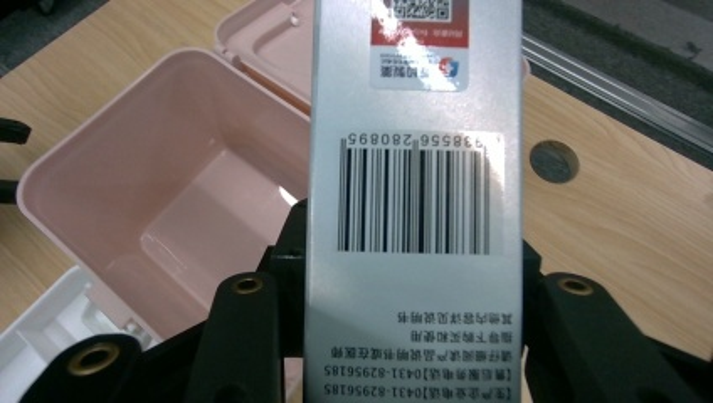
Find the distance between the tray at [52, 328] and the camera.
316mm

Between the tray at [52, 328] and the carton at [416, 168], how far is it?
388mm

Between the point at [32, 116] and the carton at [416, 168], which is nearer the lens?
The carton at [416, 168]

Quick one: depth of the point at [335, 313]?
68mm

